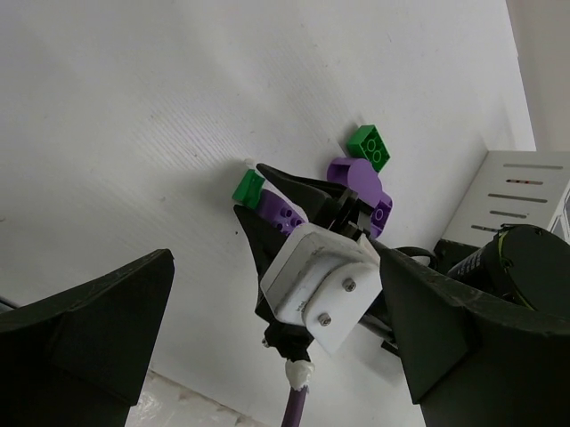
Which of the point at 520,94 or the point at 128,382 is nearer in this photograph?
the point at 128,382

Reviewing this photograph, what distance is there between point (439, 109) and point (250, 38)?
30.5 cm

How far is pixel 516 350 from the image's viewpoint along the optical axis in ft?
0.200

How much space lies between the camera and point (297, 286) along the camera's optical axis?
5.56 inches

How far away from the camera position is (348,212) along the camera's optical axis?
23.4cm

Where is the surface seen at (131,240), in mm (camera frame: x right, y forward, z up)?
(-119, 265, -17)

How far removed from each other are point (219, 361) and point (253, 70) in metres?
0.270

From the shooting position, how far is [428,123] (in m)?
0.471

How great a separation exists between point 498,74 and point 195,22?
0.521 meters

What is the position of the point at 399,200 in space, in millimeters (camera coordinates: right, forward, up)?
(148, 461, 24)

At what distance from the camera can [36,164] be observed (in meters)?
0.221

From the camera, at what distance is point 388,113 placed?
1.371 feet

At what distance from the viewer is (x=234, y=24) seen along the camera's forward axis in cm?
28.4

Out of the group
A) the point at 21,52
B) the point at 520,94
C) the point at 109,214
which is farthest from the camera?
the point at 520,94

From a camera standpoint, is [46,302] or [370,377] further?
[370,377]

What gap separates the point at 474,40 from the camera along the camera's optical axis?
1.658 ft

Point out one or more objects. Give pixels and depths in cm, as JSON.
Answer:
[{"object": "purple lego", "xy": [280, 214], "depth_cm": 32.3}]

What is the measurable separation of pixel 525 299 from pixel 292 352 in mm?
105
